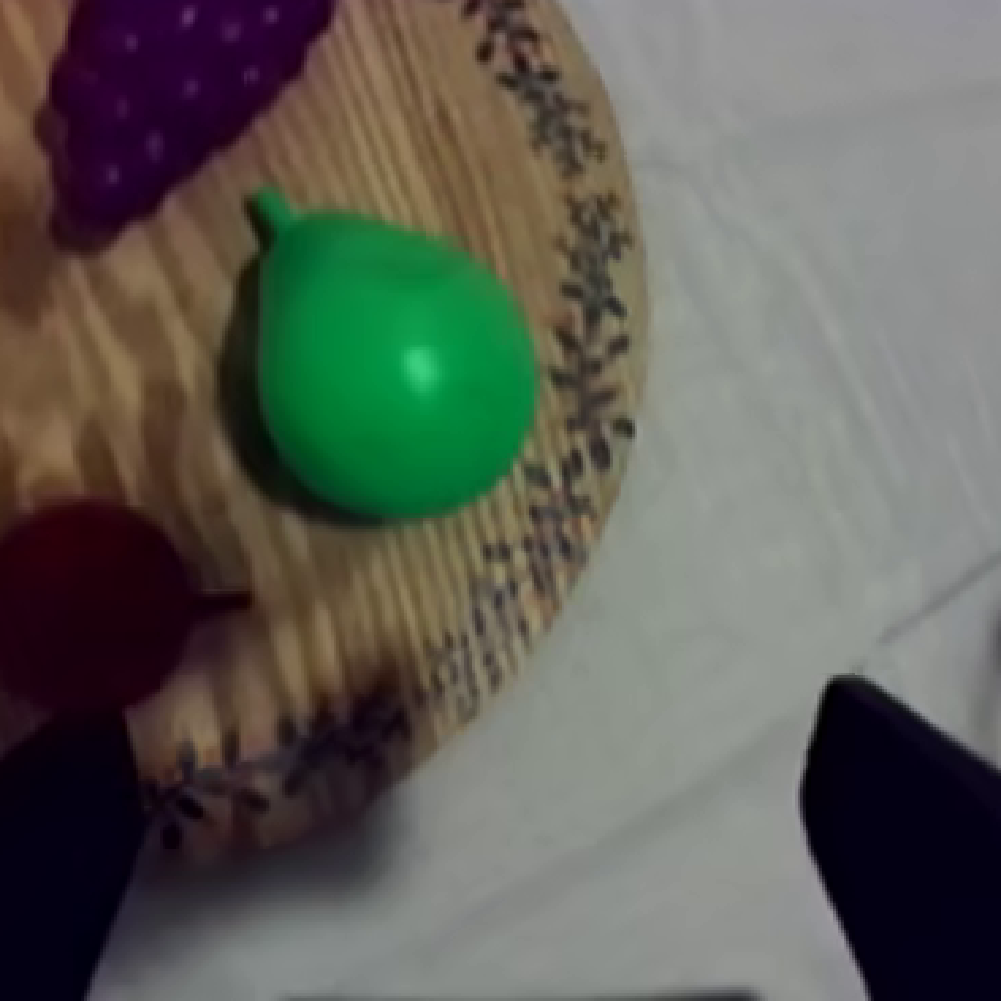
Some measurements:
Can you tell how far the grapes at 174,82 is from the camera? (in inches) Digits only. 9.2
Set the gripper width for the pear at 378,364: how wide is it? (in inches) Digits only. 2.6
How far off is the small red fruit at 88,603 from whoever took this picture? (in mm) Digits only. 223
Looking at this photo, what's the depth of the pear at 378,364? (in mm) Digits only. 228
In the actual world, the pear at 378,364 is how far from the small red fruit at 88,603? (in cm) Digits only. 8.4
